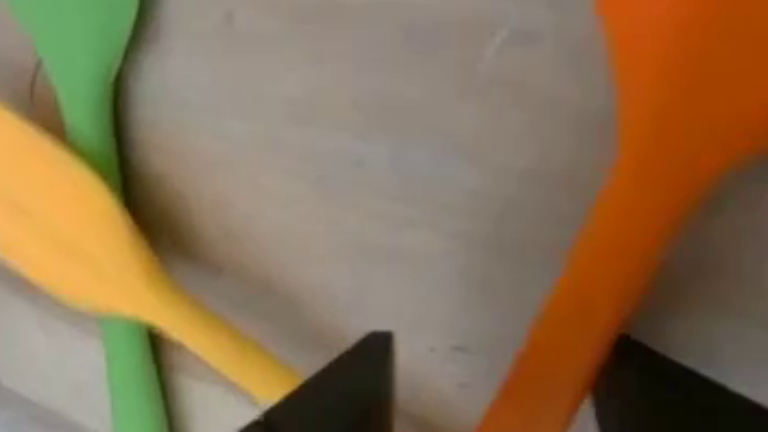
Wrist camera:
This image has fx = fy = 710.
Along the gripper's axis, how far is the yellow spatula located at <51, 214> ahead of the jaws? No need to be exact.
roughly 0.05 meters
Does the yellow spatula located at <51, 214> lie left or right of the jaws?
left
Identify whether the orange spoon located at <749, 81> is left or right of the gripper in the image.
right
